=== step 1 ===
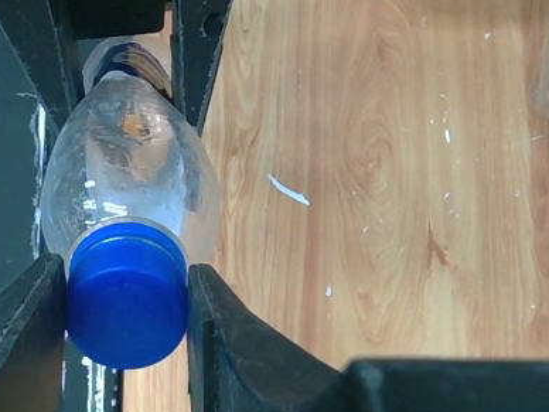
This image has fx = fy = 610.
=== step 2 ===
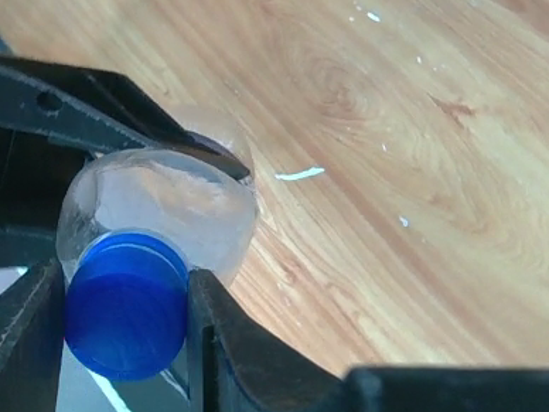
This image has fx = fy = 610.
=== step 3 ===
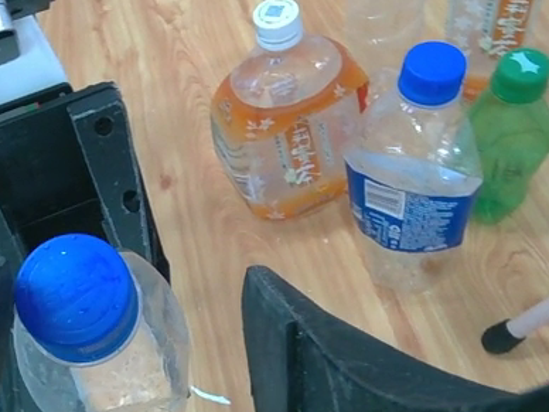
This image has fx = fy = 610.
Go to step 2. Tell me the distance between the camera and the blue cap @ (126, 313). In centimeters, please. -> 12.9 cm
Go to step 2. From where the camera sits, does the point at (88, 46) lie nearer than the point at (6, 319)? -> no
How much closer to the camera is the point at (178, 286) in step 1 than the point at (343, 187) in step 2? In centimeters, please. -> 26.7 cm
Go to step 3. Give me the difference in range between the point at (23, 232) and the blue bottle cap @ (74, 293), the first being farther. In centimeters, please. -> 10.5 cm
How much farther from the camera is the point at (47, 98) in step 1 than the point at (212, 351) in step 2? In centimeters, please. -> 10.6 cm
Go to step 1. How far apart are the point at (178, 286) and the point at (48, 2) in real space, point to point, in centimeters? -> 10.2 cm
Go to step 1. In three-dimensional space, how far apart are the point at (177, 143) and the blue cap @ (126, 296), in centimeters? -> 6.8 cm
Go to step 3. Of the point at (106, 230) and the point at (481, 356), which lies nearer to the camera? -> the point at (106, 230)
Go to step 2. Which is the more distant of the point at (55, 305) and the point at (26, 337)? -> the point at (55, 305)
